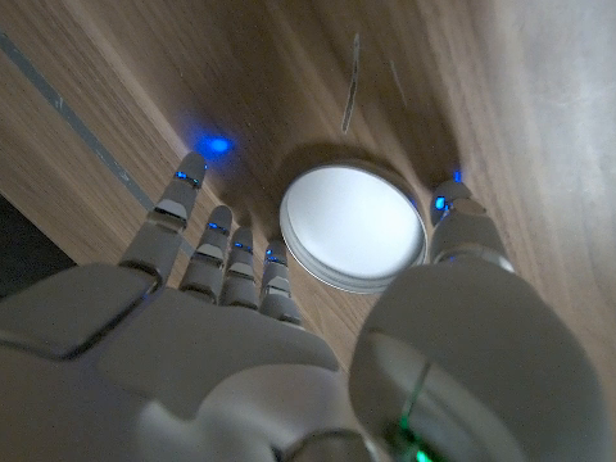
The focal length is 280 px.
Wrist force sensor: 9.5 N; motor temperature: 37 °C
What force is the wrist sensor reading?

The wrist force sensor reads 9.5 N.

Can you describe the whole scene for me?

A grey robotic hand with small blue lights on its fingers reaches over a brown wood-grain surface. A round white lid-like object lies between its thumb and fingers. The surface has a few scratches and a grey strip running across one corner.

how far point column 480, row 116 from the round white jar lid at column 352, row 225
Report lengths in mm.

73 millimetres.

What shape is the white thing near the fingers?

It is round, like a shallow disk with a raised rim.

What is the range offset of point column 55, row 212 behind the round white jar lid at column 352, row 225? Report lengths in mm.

153 millimetres.

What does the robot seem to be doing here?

Reaching to grasp an object

